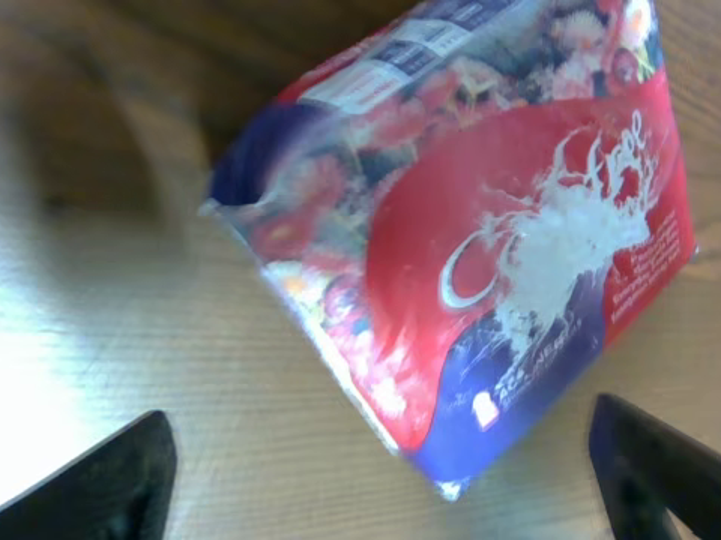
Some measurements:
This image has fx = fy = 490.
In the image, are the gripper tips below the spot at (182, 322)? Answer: yep
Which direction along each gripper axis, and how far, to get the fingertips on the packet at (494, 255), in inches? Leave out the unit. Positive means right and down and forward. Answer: [+1.2, -1.0, +1.4]
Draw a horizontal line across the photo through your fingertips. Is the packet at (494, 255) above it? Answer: yep
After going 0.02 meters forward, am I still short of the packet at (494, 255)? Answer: yep
